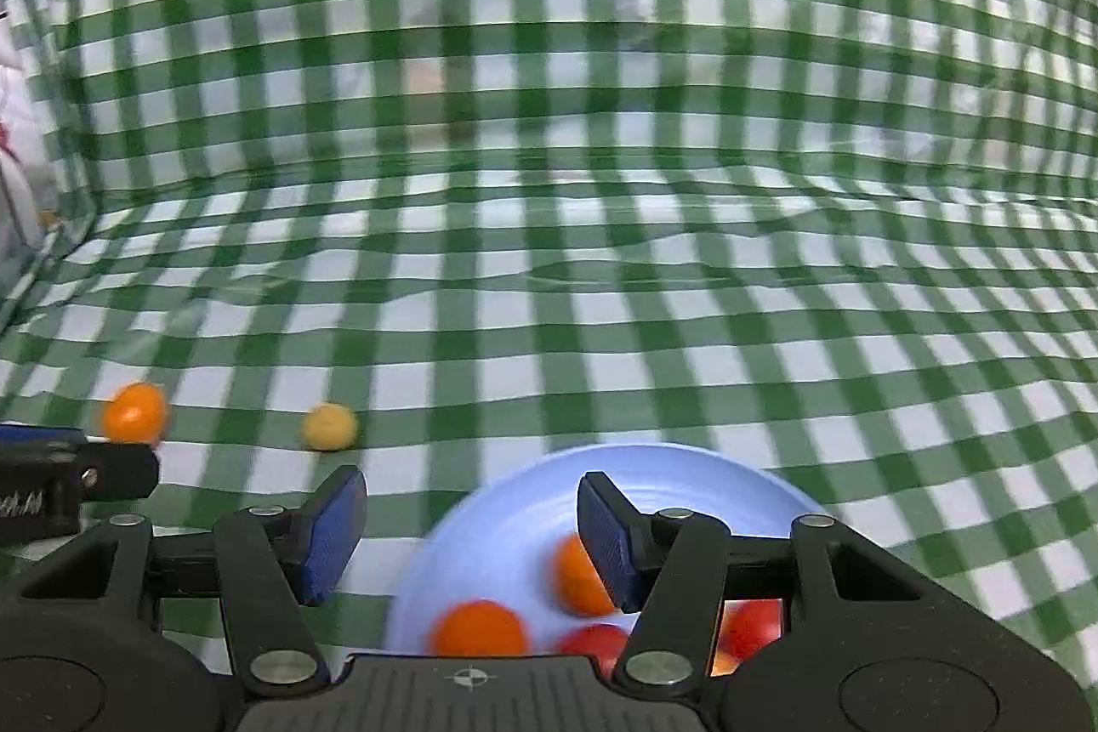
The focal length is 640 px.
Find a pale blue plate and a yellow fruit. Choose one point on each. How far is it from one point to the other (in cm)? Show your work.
Pale blue plate: pixel (530, 521), depth ~ 27.9 cm
Yellow fruit: pixel (327, 428), depth ~ 32.8 cm
Difference across the image ~ 10.8 cm
Depth difference = 32.8 - 27.9 = 4.9 cm
Distance = sqrt(difference across the image**2 + depth difference**2) = sqrt(10.8**2 + 4.9**2) = 11.9 cm
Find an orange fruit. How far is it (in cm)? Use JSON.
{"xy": [136, 412], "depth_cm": 31.5}
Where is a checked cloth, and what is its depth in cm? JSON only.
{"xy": [564, 190], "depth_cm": 51.2}
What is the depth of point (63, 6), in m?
0.456
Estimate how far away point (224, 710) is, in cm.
5.0
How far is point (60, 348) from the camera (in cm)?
38.8
